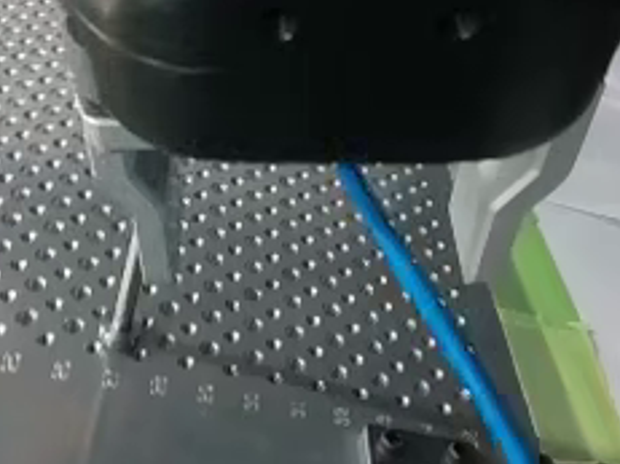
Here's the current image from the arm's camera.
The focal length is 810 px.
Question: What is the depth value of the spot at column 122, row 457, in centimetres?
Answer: 30.5

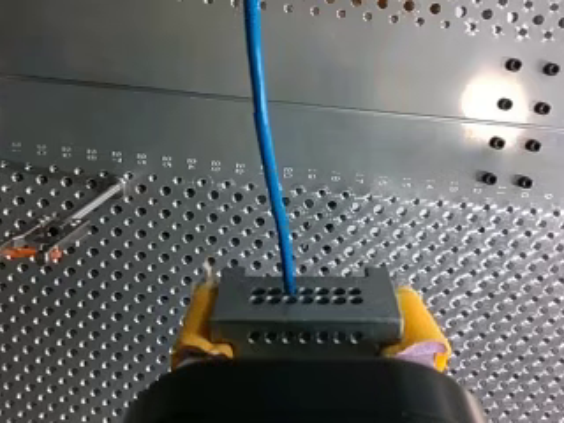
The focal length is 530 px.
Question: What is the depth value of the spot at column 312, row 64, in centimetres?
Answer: 41.6

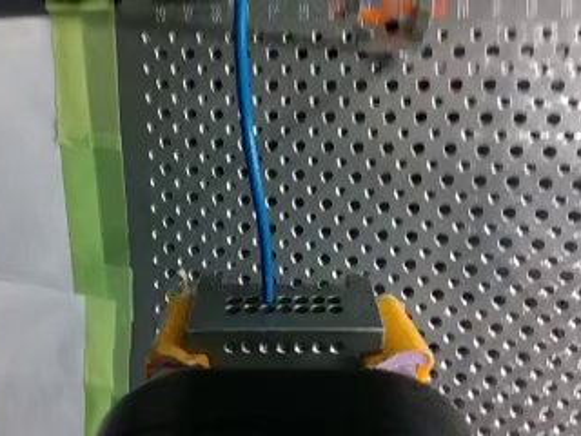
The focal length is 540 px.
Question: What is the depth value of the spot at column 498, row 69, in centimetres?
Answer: 35.1

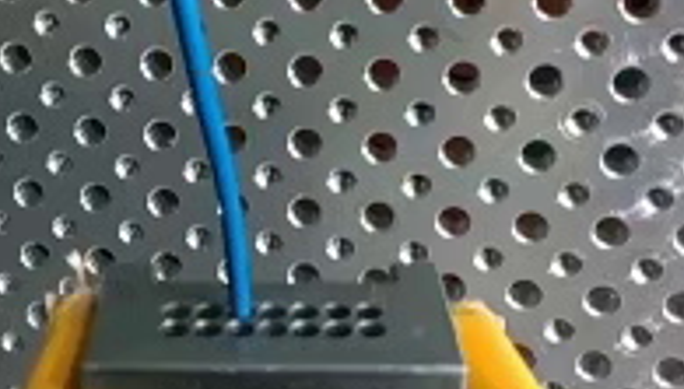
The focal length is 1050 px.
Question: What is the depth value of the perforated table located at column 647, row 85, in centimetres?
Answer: 26.8

